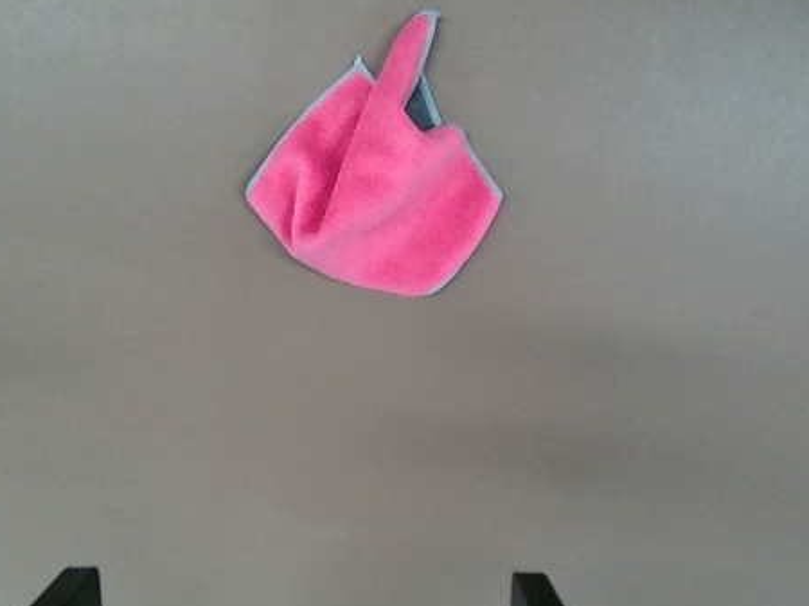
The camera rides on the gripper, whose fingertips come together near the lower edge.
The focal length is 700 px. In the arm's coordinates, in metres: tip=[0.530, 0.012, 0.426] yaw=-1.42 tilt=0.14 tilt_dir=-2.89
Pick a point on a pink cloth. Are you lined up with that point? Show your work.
Pink cloth: pixel (383, 204)
Going straight down, the gripper lands at: (333, 274)
Gap right in the picture ≈ 0.039 m
Gap up in the picture ≈ 0.060 m
Picture right, in the arm's axes = (cos(yaw), sin(yaw)) = (cos(-1.42), sin(-1.42)) = (0.150, -0.989)
Picture up, in the arm's axes = (-sin(yaw), cos(yaw)) = (0.989, 0.150)
Move = gap right × picture right + gap up × picture up = 0.039 × (0.150, -0.989) + 0.060 × (0.989, 0.150) = (0.065, -0.030) m
New position = tip + move = (0.530, 0.012) + (0.065, -0.030) = (0.595, -0.018) m
Distance to move = √(0.065² + (-0.030)²) = 0.072 m
Lined up (within 0.02 m)? 0.072 ≥ 0.02, so no
